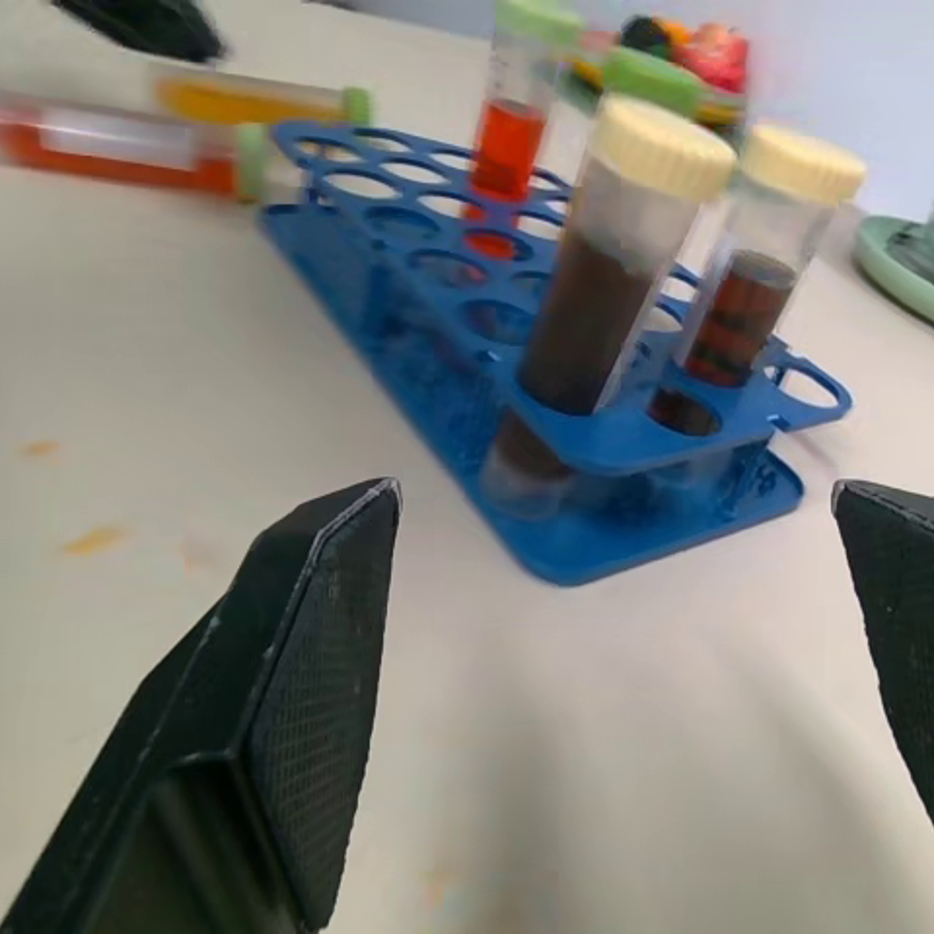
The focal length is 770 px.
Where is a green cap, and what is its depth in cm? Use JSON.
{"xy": [633, 72], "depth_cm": 24.3}
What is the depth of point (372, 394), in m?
0.267
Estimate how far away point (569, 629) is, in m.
0.209
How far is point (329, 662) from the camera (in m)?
0.073
